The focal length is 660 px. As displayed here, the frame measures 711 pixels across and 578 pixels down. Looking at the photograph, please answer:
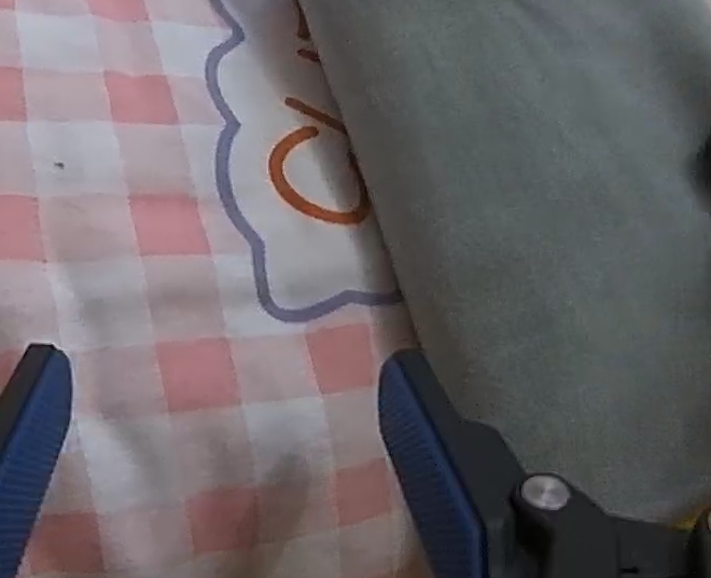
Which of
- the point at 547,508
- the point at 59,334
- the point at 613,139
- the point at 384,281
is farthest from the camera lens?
the point at 384,281

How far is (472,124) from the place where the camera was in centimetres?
15.2

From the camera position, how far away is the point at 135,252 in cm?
14.0

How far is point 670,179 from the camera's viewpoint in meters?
0.149

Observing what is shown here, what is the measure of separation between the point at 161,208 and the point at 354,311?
0.178ft

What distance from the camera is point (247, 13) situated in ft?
0.585

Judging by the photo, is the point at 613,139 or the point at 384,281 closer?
the point at 613,139

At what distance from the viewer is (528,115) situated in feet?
0.497

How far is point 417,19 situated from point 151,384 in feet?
0.350

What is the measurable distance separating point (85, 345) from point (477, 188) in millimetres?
95

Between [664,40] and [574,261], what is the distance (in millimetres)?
65

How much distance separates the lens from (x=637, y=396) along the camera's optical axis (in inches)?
5.83

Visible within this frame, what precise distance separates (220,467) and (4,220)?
7.2 cm

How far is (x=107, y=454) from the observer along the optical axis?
13.0 cm

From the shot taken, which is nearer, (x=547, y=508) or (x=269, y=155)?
(x=547, y=508)

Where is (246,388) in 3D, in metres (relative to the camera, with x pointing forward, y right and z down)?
(0.148, -0.024, 0.023)

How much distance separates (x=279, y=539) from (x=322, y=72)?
0.127 metres

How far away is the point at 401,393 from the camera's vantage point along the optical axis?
0.379 feet

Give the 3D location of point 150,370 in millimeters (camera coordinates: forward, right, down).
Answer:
(138, -44, 18)

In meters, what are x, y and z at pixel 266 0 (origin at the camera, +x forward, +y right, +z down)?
(0.184, -0.025, -0.086)

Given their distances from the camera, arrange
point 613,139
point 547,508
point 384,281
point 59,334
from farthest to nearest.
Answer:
point 384,281 > point 613,139 > point 59,334 > point 547,508

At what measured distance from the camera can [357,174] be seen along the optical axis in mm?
177

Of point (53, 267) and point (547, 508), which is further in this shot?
point (53, 267)
